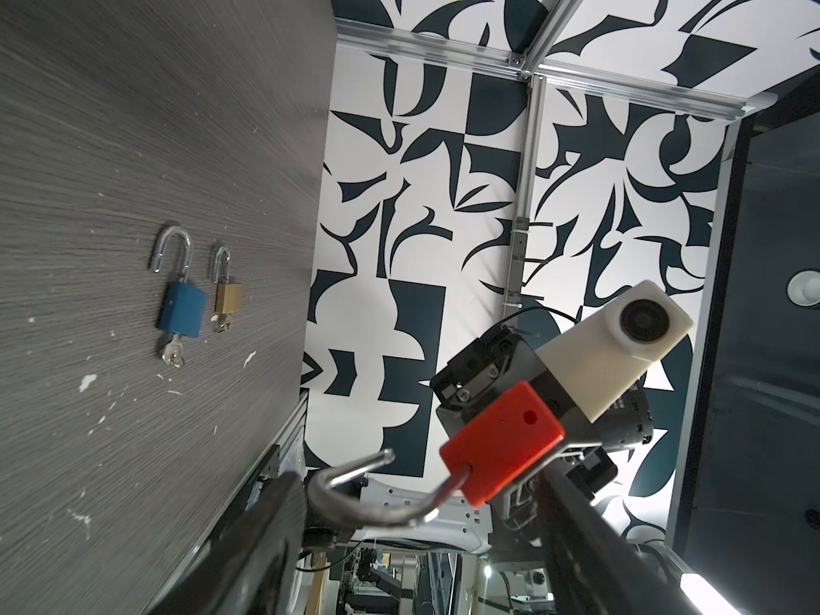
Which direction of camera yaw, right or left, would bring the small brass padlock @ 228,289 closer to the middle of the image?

left

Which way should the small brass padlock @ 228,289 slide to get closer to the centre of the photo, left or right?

right

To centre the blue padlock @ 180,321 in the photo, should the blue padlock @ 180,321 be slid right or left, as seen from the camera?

right

